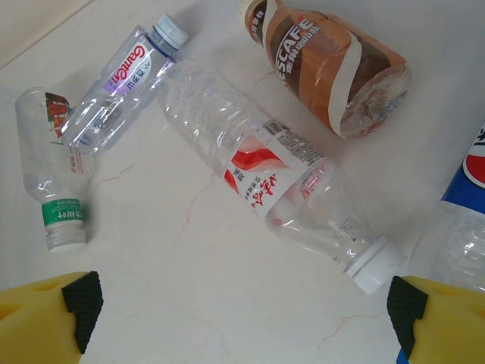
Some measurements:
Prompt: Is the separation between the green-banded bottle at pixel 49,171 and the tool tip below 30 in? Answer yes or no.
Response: Yes.

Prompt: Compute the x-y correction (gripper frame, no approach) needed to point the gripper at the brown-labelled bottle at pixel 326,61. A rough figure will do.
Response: Go 5 cm to the right and 6 cm up.

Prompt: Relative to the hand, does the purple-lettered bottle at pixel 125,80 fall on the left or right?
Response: My answer: left.

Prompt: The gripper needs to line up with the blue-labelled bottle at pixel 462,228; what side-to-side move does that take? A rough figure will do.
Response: Probably 11 cm to the right.

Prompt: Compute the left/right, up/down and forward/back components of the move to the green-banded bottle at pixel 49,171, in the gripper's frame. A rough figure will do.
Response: Measured from the fingertips in the gripper's frame, the green-banded bottle at pixel 49,171 lies 23 cm to the left, 7 cm down and 25 cm forward.

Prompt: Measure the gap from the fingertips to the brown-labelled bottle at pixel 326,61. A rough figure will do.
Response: It's 15 cm.

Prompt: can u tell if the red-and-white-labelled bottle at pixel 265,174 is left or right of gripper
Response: It's right for the red-and-white-labelled bottle at pixel 265,174.

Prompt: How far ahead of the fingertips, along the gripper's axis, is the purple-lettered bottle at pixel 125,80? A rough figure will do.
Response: 25 cm in the pointing direction.

